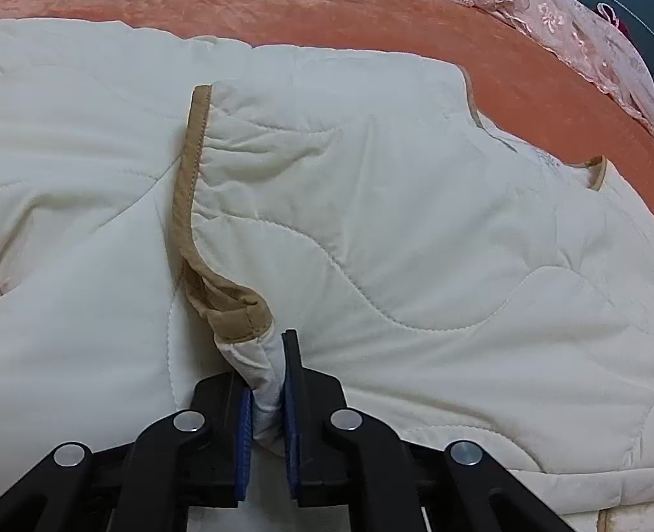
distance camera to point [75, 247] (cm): 9.6
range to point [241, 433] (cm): 7.4
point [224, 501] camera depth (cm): 6.2
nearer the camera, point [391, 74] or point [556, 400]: point [556, 400]
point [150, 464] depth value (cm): 5.8
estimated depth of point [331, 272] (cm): 11.7
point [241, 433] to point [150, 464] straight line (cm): 2.1
